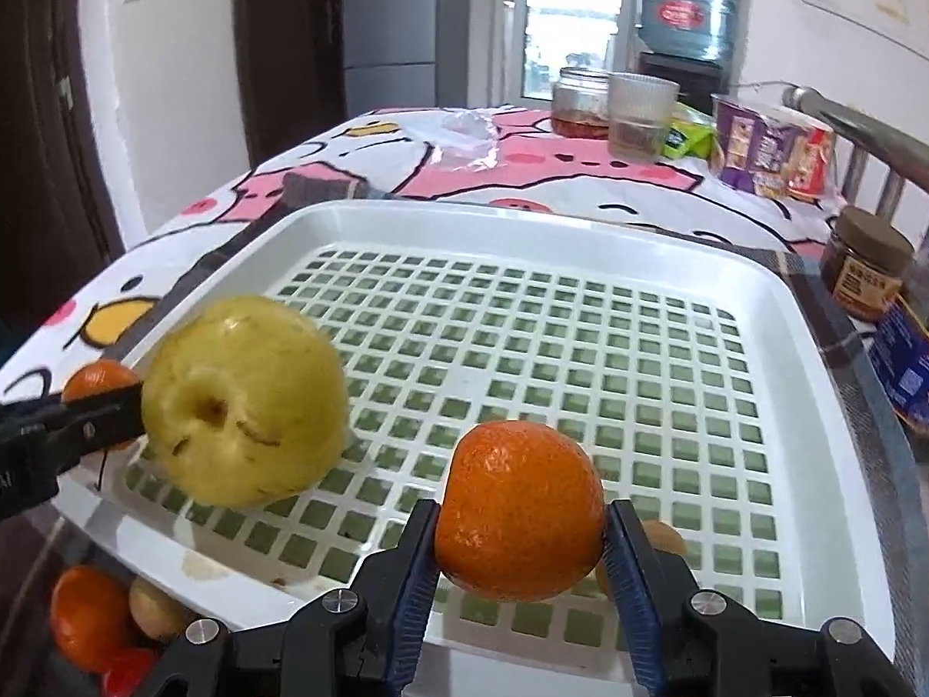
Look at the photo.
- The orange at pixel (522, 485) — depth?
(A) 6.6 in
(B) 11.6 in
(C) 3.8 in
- (C) 3.8 in
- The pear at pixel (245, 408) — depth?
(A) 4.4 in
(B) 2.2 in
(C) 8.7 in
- (A) 4.4 in
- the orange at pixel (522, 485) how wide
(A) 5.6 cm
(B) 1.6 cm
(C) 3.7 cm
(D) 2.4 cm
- (C) 3.7 cm
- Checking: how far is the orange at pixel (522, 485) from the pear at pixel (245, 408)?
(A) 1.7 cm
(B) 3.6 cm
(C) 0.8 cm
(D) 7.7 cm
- (D) 7.7 cm
